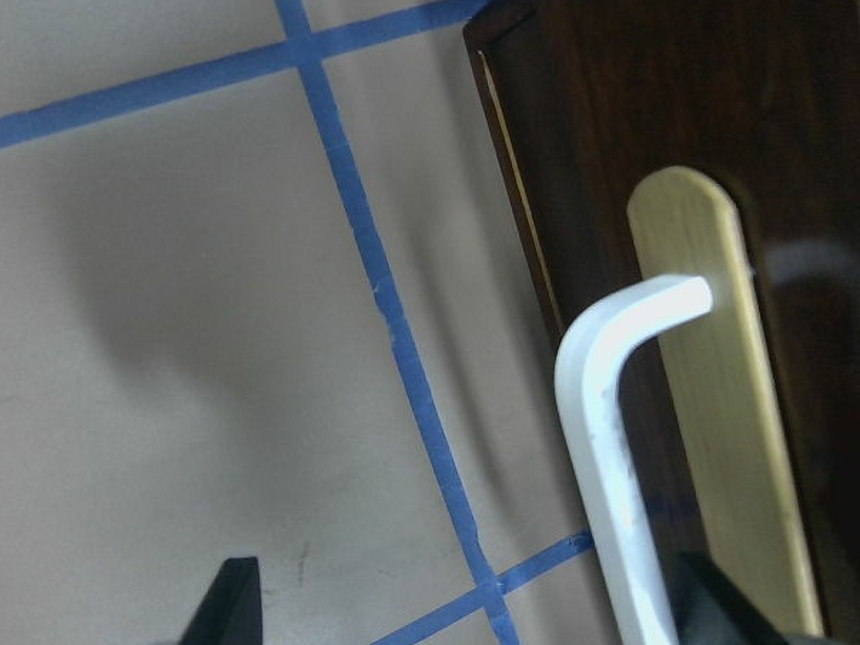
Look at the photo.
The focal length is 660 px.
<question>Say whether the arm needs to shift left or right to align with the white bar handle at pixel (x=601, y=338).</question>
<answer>Right.</answer>
